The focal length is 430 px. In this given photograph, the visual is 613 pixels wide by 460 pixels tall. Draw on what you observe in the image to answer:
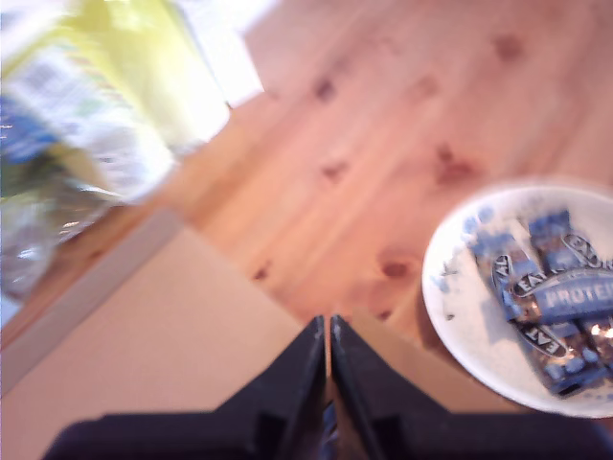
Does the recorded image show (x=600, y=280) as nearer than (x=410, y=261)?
Yes

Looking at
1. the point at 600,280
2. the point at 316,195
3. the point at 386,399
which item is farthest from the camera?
the point at 316,195

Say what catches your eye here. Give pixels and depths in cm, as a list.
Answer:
- wooden table [383, 125]: 59.4 cm
- plate [457, 316]: 37.9 cm

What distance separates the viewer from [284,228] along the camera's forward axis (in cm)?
51.5

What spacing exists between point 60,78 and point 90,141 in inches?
2.90

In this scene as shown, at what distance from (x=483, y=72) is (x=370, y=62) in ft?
0.571

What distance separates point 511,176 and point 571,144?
0.278ft

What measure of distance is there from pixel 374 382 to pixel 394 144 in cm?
50.9

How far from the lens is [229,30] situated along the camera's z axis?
1.762 ft

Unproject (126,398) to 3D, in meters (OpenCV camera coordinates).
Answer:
(-0.119, 0.104, 0.278)

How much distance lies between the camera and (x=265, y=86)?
2.347 feet

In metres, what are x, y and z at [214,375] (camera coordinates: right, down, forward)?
(-0.066, 0.093, 0.289)

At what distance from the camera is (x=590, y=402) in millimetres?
318

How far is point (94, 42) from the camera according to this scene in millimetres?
469

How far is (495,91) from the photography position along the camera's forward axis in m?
0.590

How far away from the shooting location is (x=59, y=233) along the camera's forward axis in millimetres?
542

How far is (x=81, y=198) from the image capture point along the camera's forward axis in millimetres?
548

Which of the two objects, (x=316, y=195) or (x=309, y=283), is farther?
(x=316, y=195)
